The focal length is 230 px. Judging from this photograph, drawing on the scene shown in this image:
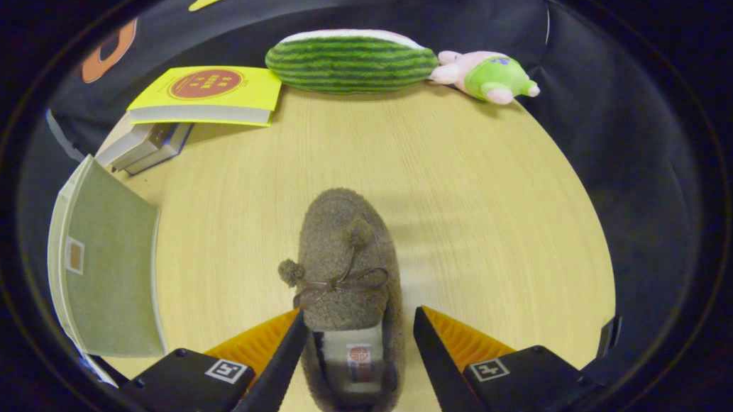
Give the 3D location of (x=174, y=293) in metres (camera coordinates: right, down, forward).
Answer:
(-0.247, 0.123, 0.192)

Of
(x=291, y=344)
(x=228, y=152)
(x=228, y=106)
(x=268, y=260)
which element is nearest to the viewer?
(x=291, y=344)

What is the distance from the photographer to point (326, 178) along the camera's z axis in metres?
0.28

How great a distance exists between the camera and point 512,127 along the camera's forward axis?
0.34m

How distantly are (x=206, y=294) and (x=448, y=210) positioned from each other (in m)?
0.30

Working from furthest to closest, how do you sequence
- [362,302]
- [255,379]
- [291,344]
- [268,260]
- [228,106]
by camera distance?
[228,106]
[268,260]
[362,302]
[291,344]
[255,379]

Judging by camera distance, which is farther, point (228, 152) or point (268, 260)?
point (228, 152)

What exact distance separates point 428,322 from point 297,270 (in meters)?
0.10

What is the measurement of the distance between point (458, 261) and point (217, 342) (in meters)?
0.28

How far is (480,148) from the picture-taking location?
0.991ft

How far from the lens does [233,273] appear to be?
211mm

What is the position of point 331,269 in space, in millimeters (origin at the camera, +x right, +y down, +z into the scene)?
(-23, 47, 143)

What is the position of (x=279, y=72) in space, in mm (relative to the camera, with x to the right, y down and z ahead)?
(-152, -283, 324)

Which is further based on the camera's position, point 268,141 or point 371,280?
point 268,141

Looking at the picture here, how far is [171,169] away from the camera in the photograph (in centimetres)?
31.0

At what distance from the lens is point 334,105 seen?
0.37m

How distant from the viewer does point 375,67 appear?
0.941 ft

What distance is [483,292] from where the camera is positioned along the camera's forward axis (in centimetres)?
19.1

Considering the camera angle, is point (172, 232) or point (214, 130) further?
point (214, 130)

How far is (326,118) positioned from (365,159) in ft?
0.42

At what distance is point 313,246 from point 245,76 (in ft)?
1.36

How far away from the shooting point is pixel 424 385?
141mm

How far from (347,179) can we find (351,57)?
0.718 ft
